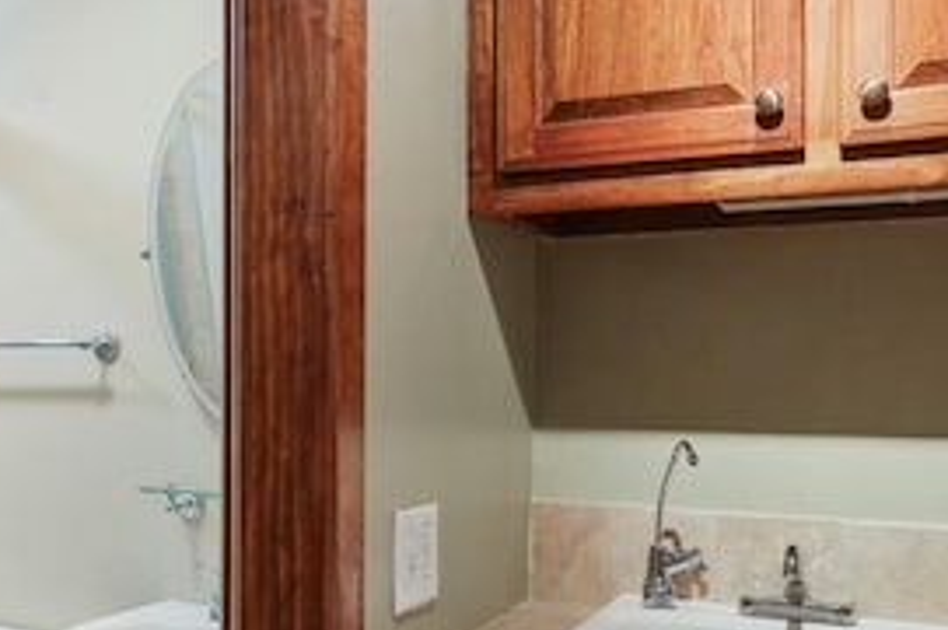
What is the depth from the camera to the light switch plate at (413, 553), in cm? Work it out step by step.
Edge pixels: (416, 504), (416, 612)
Real size across the view ≈ 13.6 cm
Size in the image = 612 - 504 = 108 px
Focal length ≈ 1050 px
Depth = focal length × real size / size in the image = 1050 × 13.6 / 108 = 132.2 cm
